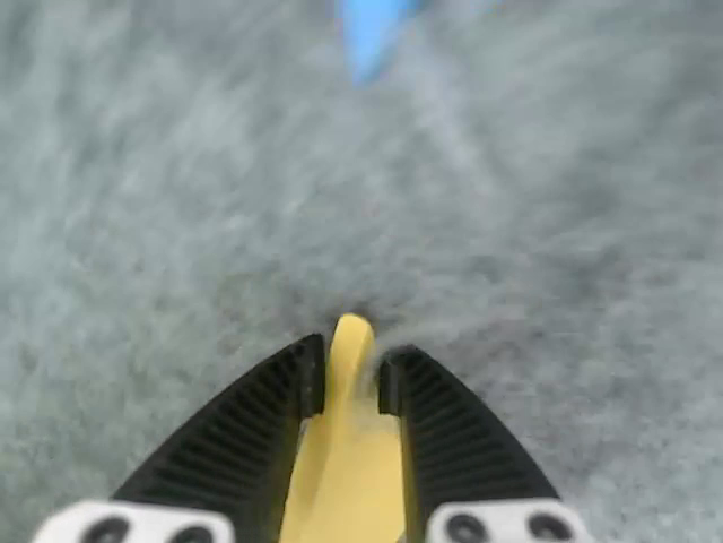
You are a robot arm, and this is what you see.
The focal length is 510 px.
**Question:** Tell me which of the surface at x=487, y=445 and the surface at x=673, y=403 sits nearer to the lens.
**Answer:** the surface at x=487, y=445

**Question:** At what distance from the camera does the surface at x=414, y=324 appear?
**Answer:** 13.3cm

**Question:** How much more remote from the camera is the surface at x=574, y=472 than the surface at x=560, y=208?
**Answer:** 3.8cm

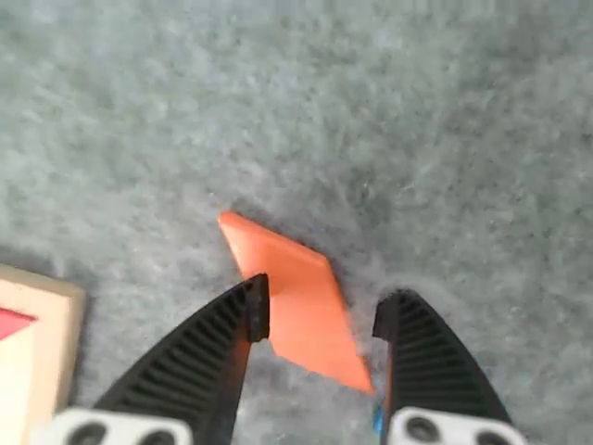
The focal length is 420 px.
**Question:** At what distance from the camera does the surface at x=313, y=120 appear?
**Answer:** 12.9cm

